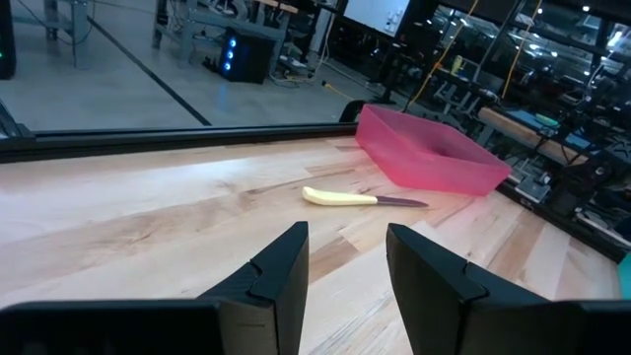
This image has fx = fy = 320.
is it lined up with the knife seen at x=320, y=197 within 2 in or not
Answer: No
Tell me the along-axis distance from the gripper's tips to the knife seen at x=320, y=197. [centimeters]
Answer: To be level with the knife seen at x=320, y=197, the gripper must still advance 25.1 cm.
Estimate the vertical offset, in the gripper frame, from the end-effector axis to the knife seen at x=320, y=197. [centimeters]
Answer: In the tool frame, the vertical correction needed to align with the knife seen at x=320, y=197 is 9.2 cm down.
